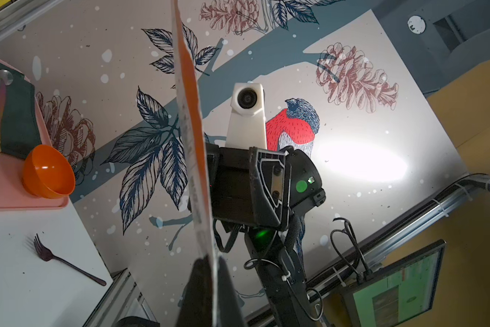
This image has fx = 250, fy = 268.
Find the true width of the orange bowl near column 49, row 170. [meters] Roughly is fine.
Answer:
0.10 m.
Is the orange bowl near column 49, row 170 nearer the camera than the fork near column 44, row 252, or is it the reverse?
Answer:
The fork.
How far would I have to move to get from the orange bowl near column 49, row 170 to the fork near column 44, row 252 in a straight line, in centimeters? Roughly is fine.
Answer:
16 cm.
